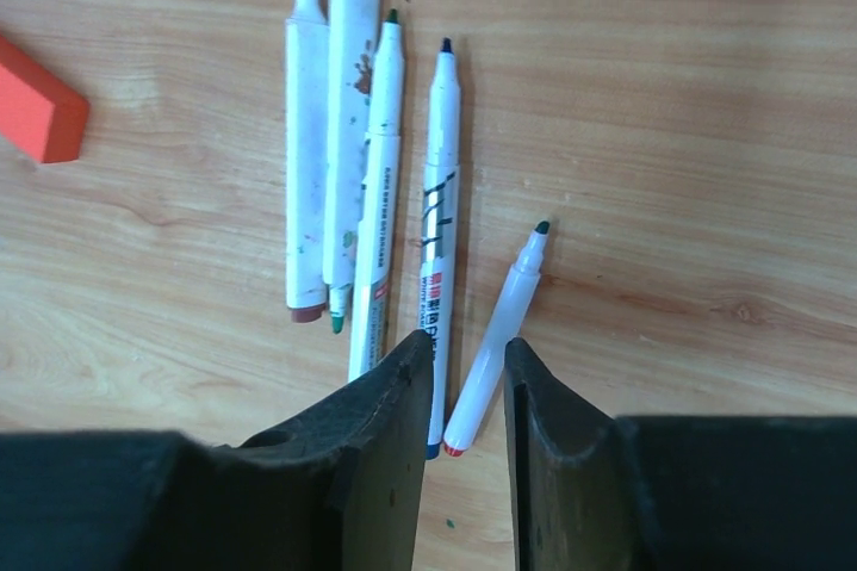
How far ahead of the fingertips, in the direction they point, is the orange-red block? (Unit: m) Round it.
Answer: That'd be 0.07 m.
L/R offset to the orange-red block from the tips? (Unit: m) Round it.
Answer: Estimate: 0.15 m left.
Looking at this frame, how far are the fingertips from the pen at pixel 445,91? (Unit: m) Round it.
Answer: 0.07 m away.
